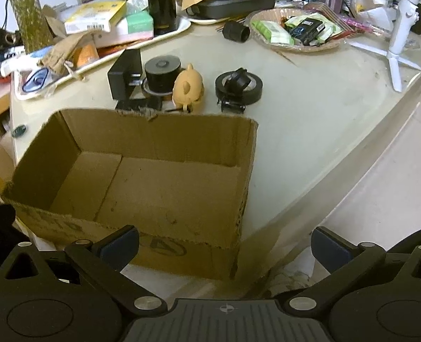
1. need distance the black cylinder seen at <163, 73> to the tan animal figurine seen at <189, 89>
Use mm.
Roughly 77 mm in a straight line.
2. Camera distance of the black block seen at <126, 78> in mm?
371 mm or so.
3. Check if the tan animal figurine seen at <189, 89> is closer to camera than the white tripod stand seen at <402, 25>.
yes
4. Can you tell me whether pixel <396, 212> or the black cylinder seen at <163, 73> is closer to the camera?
The black cylinder seen at <163, 73> is nearer.
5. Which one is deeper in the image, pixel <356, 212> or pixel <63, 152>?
That's pixel <356, 212>.
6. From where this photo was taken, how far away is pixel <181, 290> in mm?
Roughly 224 mm.
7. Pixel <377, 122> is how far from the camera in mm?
That's 356 mm.
